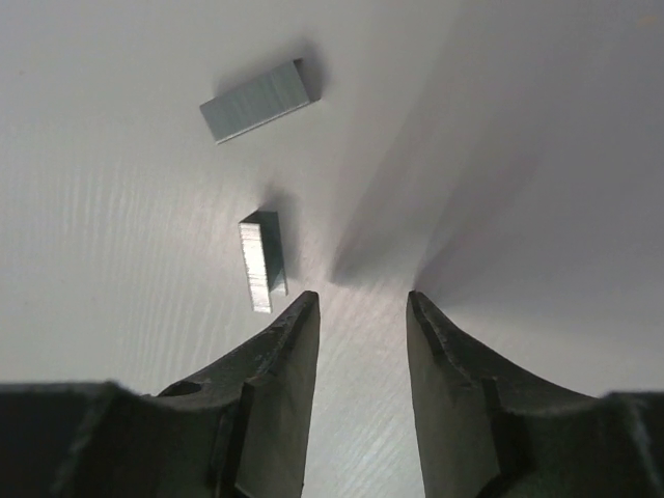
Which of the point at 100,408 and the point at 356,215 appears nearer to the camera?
the point at 100,408

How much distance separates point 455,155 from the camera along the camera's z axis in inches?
4.90

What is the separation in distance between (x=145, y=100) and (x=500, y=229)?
0.122m

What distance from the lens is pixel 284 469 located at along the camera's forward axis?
0.281 feet

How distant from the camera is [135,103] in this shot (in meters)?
0.154

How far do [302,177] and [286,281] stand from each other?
0.132 ft

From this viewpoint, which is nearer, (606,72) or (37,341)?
(606,72)

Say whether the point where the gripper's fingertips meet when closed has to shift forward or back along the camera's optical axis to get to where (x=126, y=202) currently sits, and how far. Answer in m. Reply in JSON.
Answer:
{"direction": "forward", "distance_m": 0.025}

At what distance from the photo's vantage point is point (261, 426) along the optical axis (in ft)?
0.215

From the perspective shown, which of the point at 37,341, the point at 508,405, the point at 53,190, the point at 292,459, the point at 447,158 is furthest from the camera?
the point at 37,341

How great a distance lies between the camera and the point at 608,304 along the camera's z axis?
12.7cm

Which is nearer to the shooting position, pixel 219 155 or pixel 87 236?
pixel 219 155

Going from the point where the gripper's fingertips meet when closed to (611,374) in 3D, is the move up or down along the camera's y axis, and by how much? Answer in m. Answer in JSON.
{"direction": "down", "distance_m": 0.023}

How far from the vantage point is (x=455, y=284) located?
0.141m

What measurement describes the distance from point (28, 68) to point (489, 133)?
15.9 cm

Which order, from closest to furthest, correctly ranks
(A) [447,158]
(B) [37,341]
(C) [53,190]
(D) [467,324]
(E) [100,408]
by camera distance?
(E) [100,408], (A) [447,158], (D) [467,324], (C) [53,190], (B) [37,341]

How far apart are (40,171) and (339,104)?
12.8 cm

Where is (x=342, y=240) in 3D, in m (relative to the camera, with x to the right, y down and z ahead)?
(0.004, -0.003, 0.149)

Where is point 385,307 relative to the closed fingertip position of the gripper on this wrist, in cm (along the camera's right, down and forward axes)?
(0.9, 0.3, 0.5)

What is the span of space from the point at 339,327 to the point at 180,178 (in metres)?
0.078

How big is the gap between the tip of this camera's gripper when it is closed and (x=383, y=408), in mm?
53

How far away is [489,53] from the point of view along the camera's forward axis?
11.1cm

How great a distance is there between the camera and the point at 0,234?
209mm

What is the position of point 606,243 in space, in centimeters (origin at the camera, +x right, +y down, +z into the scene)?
(7.8, -0.2, 12.0)

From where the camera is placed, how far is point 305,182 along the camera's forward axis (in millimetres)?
144

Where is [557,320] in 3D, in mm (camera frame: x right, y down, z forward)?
(71, 22, 134)
